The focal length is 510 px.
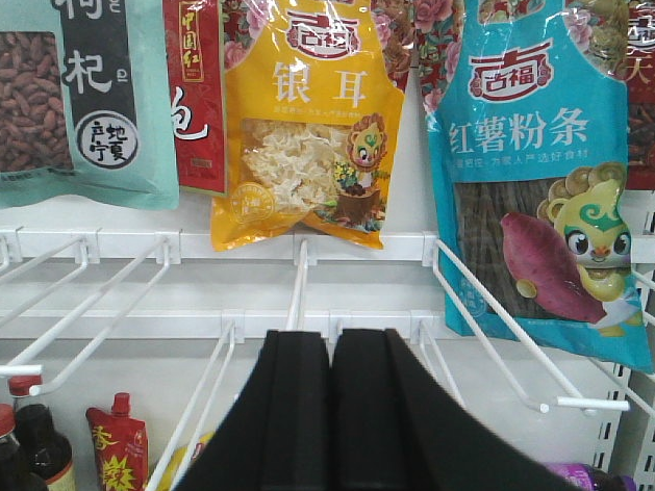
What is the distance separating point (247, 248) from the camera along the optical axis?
55.6 centimetres

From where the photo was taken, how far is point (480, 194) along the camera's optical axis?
19.47 inches

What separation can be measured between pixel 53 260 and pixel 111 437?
0.715ft

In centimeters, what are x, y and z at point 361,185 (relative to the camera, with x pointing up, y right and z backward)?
(5.9, 3.4, -50.6)

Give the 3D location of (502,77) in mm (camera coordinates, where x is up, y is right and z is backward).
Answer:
(152, 158, -462)

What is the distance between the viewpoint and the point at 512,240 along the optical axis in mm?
483

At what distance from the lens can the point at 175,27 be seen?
1.462 feet

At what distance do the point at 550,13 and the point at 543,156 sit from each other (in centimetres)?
12.0

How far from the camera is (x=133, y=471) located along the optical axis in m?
0.61

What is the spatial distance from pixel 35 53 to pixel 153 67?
55 millimetres

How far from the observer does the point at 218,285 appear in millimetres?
594

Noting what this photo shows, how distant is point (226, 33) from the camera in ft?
1.47

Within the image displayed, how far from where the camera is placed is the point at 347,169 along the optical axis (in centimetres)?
49.3

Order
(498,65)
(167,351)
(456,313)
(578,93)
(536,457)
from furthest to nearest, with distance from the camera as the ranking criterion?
1. (536,457)
2. (167,351)
3. (456,313)
4. (498,65)
5. (578,93)

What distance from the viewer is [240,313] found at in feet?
1.91

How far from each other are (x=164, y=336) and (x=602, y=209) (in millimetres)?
463

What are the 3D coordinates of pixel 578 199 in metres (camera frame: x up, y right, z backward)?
(0.041, 0.219, -0.450)

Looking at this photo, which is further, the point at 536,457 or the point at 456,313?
the point at 536,457

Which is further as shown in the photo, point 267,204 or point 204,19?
point 267,204

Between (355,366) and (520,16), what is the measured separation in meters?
0.44

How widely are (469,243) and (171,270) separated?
1.079 feet

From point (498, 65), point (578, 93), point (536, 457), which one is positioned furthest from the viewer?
point (536, 457)

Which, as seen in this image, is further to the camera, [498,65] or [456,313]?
[456,313]
